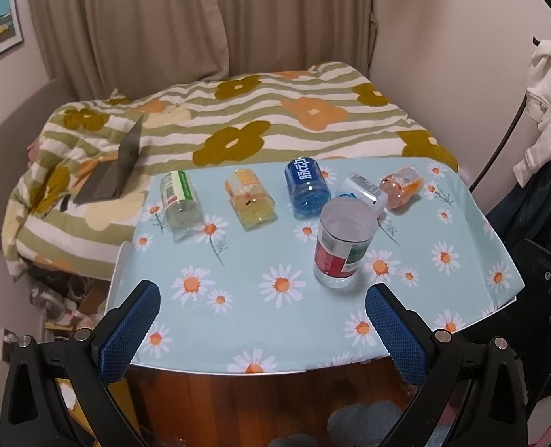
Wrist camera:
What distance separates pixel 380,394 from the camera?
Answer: The camera is 766 mm from pixel 380,394.
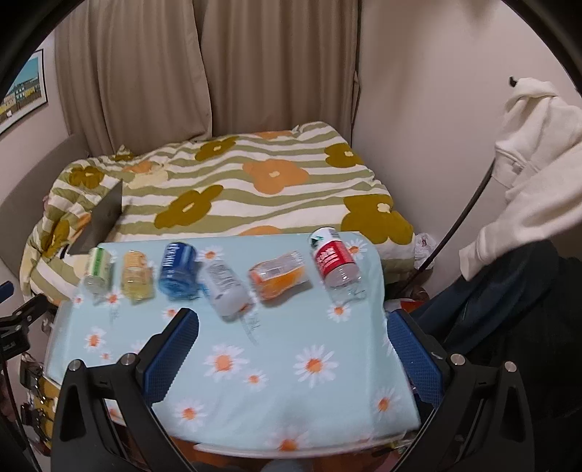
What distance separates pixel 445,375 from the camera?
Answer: The camera is 58 mm from pixel 445,375.
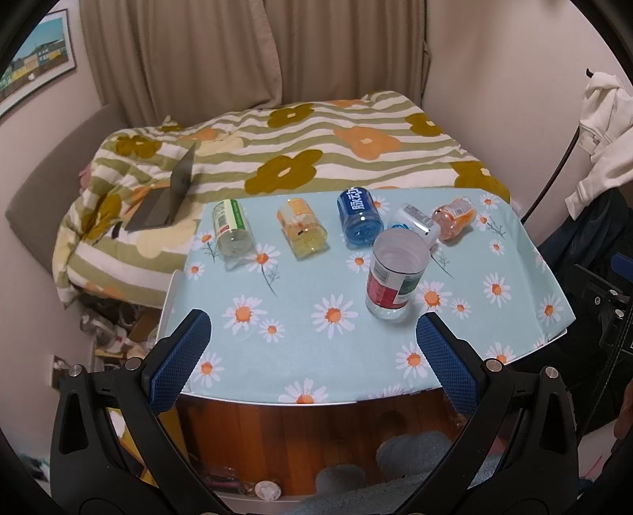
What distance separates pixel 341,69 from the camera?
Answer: The camera is 1277 mm from pixel 341,69.
